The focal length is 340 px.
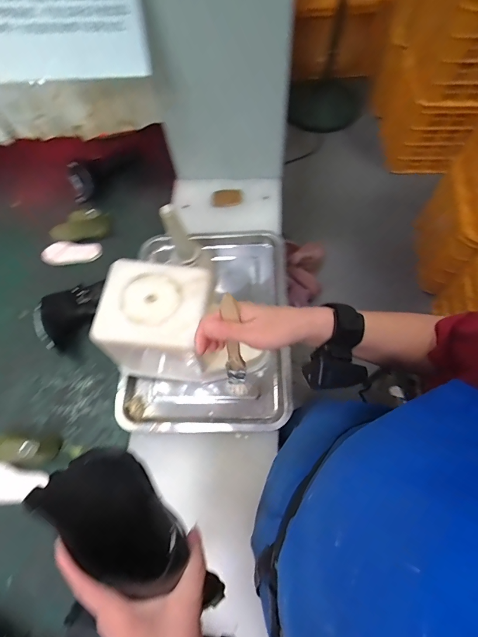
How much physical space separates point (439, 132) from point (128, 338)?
212.2 centimetres

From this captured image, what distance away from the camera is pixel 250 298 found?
0.709 meters

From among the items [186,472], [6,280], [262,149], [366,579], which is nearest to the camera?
[366,579]

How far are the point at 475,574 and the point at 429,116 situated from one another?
2.104 meters

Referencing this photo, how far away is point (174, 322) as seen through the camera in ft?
1.517

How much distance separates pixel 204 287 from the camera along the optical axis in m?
0.480

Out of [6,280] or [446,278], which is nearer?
[6,280]

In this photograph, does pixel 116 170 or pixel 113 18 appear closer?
pixel 113 18

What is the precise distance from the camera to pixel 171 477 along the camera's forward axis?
523mm

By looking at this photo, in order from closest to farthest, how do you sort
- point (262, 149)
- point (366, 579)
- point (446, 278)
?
point (366, 579), point (262, 149), point (446, 278)

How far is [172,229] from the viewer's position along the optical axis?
1.820ft

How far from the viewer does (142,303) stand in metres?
0.465

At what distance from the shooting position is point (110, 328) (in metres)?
0.456

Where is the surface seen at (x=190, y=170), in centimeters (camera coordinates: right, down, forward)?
(-11.3, -34.1, 77.7)

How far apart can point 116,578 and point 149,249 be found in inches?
22.95

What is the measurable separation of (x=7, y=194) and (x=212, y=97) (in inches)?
23.38

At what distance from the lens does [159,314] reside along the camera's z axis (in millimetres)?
465

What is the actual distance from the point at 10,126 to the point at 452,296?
1.554 m

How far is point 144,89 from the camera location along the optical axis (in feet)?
2.163

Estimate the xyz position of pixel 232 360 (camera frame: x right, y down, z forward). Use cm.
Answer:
(-0.7, 4.7, 37.5)

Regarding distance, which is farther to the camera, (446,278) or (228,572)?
(446,278)

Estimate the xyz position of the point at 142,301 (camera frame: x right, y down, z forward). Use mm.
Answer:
(-134, -24, 466)

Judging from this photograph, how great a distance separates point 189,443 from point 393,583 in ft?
1.335
